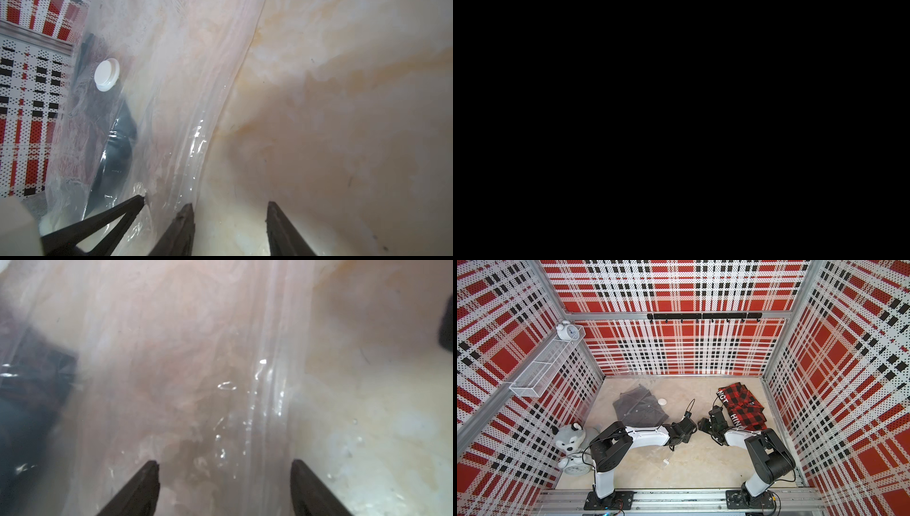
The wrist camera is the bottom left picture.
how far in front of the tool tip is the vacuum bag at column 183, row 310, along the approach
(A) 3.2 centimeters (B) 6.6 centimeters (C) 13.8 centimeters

(B) 6.6 centimeters

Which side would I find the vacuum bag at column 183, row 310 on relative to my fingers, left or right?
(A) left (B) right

(A) left

